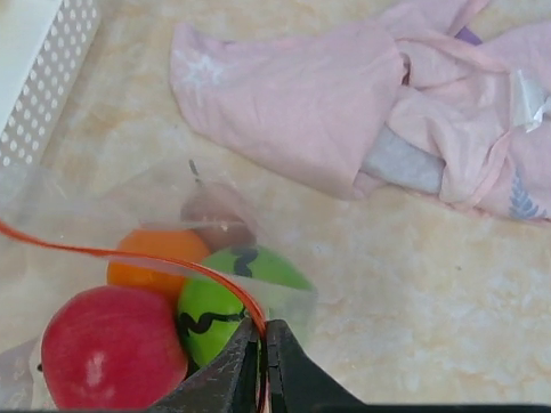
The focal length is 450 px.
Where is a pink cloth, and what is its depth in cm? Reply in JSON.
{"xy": [304, 104], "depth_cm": 39.3}
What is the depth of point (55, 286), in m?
0.41
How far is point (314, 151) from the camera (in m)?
0.39
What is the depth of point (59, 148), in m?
0.43
